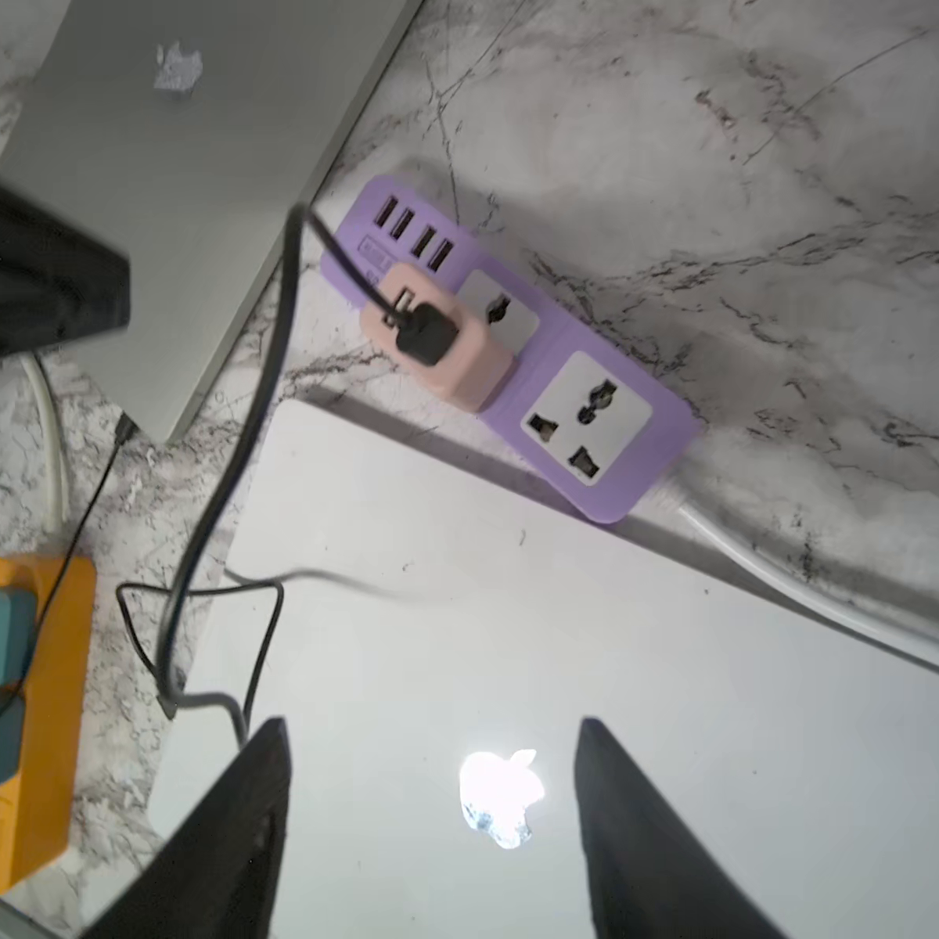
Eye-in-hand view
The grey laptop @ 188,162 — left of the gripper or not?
Yes.
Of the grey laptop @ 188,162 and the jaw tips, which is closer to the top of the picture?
The grey laptop @ 188,162.
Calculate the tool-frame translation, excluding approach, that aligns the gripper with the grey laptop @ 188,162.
13.3cm left, 9.3cm up.
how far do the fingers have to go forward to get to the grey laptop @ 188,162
25.1cm.
